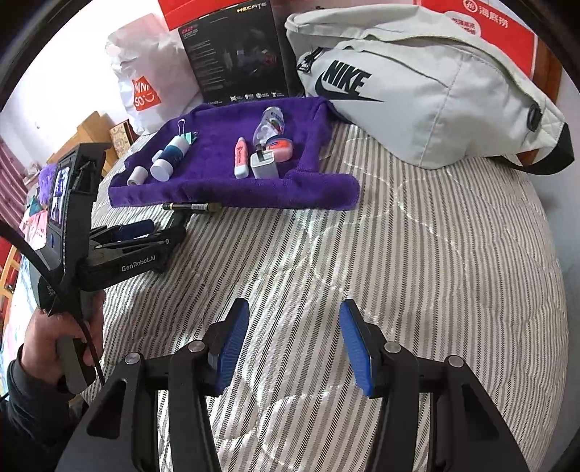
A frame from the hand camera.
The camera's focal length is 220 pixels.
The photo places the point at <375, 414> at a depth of 0.12 meters.
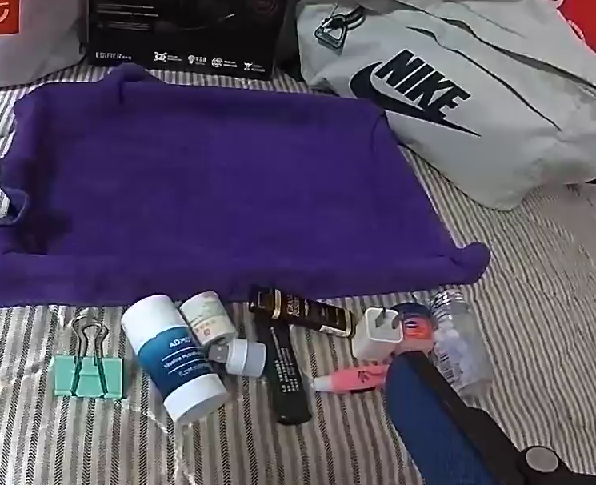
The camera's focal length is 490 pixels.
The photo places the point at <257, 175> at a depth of 0.43 meters.
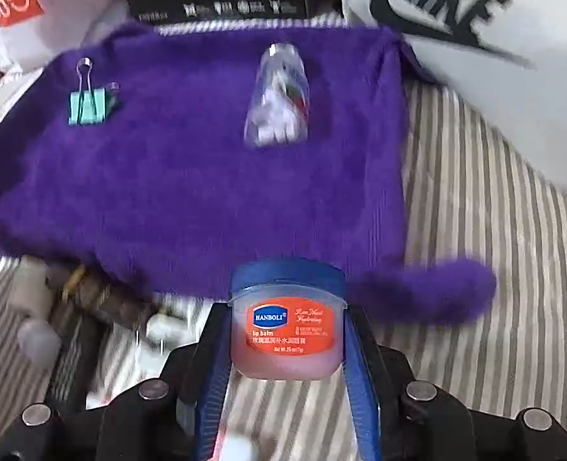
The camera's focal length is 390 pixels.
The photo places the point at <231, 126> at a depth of 0.26 meters.
